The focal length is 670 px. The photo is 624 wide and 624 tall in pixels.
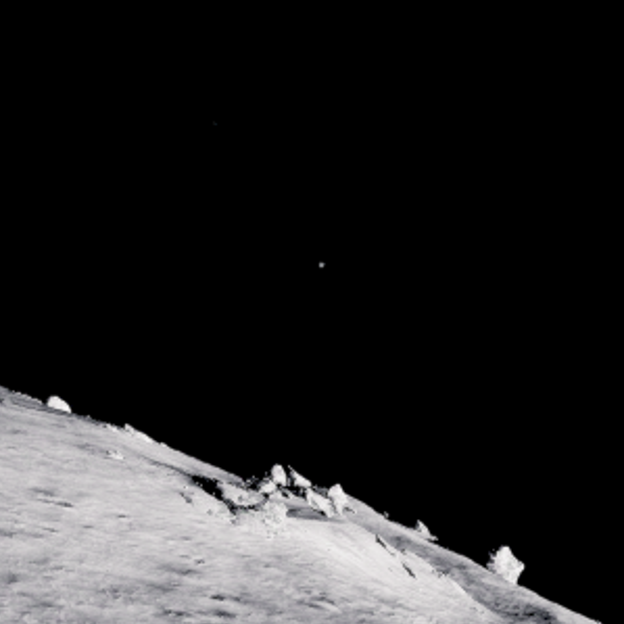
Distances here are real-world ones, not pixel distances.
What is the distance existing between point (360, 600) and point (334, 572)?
122 centimetres

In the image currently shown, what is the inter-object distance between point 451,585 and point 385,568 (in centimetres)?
470

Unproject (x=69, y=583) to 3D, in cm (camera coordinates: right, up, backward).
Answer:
(-370, -420, -937)

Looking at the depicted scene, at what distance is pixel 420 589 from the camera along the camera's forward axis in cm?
2243

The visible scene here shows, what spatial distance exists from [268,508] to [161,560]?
6808 millimetres

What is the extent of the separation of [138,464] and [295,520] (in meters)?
5.35

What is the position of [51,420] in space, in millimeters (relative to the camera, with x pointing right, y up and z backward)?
(-9404, -4016, -22542)

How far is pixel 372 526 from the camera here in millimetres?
45462

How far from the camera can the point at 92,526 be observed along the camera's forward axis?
12724 millimetres

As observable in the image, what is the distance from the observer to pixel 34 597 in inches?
323

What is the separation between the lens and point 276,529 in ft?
60.2

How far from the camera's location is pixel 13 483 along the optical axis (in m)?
13.2

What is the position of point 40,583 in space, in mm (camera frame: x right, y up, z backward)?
(-3951, -4001, -8859)

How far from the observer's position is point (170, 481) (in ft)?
62.0

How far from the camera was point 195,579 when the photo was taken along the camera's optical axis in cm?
1238

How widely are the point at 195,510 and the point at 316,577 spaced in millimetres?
3588

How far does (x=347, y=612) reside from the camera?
48.9 feet

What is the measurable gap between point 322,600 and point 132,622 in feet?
22.9
